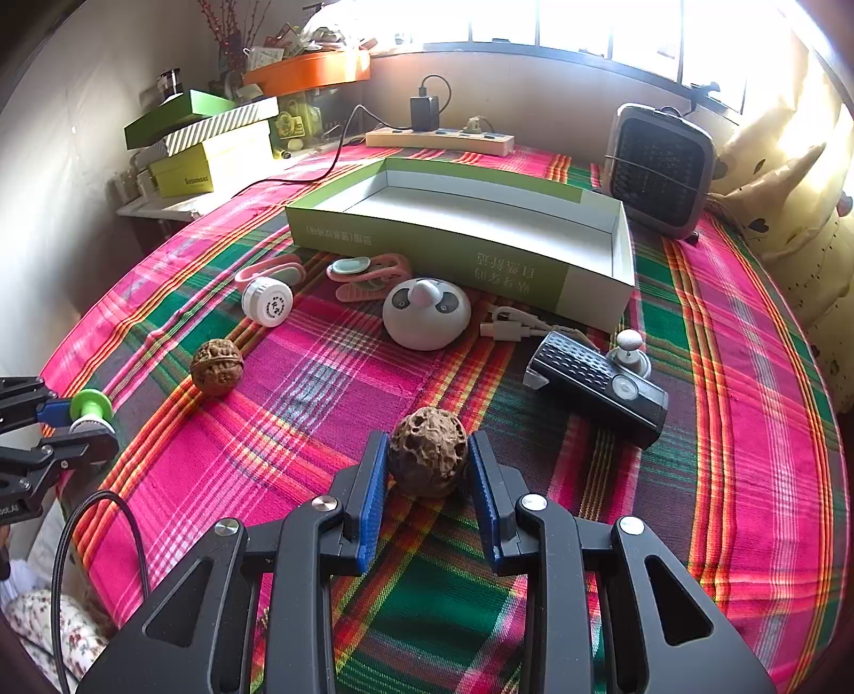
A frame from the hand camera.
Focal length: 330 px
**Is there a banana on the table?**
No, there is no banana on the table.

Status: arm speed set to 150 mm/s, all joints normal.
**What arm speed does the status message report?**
150 mm/s

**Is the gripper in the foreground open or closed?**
Partly open, around a walnut

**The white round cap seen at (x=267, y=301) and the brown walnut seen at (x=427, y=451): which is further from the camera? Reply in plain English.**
Checking the white round cap seen at (x=267, y=301) against the brown walnut seen at (x=427, y=451), the farther from the camera turns out to be the white round cap.

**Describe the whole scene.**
A gripper has its jaws around a brown walnut above a table covered with a bright plaid cloth. Another walnut, a white panda-faced gadget, a dark device, a white cable and an open green and white box are also on the table. Behind them are a power strip, a heater-like appliance, stacked boxes and a bright window with a patterned curtain.

